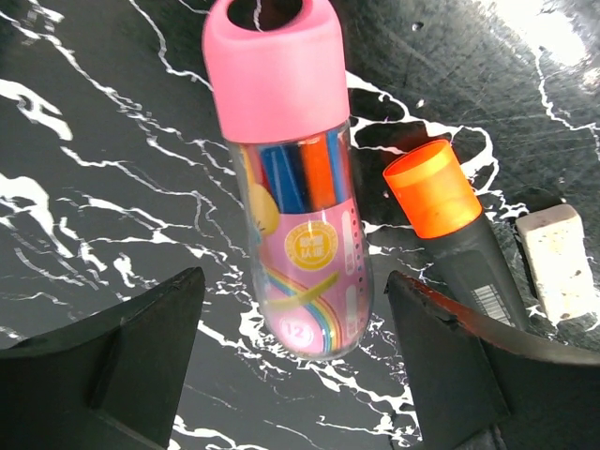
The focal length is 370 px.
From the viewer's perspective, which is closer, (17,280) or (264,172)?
(264,172)

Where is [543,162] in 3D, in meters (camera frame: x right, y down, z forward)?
(0.094, -0.025, 0.140)

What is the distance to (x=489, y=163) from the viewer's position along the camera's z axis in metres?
0.14

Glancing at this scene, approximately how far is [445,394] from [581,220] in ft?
0.36

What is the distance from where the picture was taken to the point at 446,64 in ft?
0.42

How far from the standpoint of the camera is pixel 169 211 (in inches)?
7.00

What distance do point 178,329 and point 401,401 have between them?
174 mm

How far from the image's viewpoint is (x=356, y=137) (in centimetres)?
14.5

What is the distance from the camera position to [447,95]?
0.433 ft

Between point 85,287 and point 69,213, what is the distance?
2.08 inches

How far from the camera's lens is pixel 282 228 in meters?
0.12

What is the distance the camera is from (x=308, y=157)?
0.11 m

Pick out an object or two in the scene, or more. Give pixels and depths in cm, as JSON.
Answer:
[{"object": "orange-red cap", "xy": [441, 202], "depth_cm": 13.7}, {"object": "small grey-white block", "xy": [558, 262], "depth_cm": 14.9}, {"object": "pink cap", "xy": [278, 84], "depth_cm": 10.0}]

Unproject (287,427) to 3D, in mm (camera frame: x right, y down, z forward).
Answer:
(-10, 146, 267)

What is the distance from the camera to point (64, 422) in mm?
63

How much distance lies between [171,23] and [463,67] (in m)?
0.11

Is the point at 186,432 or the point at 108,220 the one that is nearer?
the point at 108,220

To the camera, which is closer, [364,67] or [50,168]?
[364,67]
